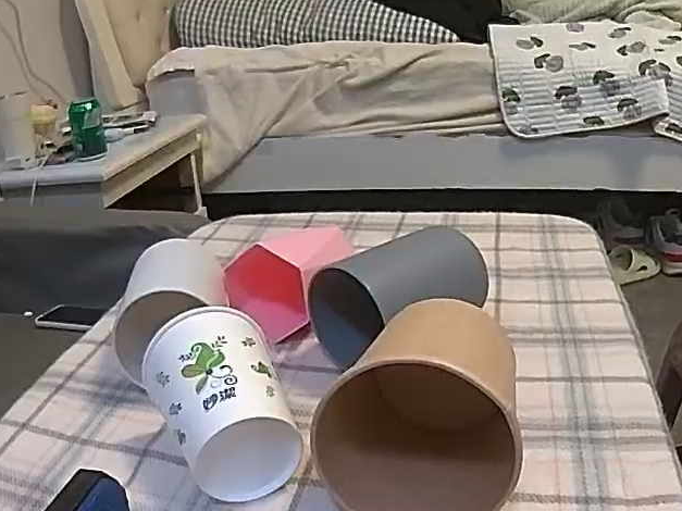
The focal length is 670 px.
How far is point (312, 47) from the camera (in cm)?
160.6
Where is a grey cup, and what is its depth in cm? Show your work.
Pixel: (439, 258)
Edges: (312, 328), (479, 251)
Span in pixels = √((479 - 312)² + (328 - 251)²) = 184 px
Real span ≈ 11.7 cm
Depth = focal length × real span / span in pixels = 670 × 11.7 / 184 = 42.6 cm
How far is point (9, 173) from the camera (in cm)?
115.0
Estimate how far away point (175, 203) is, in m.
1.511
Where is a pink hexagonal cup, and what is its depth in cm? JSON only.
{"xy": [270, 277], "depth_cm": 43.2}
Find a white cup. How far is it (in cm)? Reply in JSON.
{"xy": [215, 386], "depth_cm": 29.7}
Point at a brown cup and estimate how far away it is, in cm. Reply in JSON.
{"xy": [414, 435], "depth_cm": 33.5}
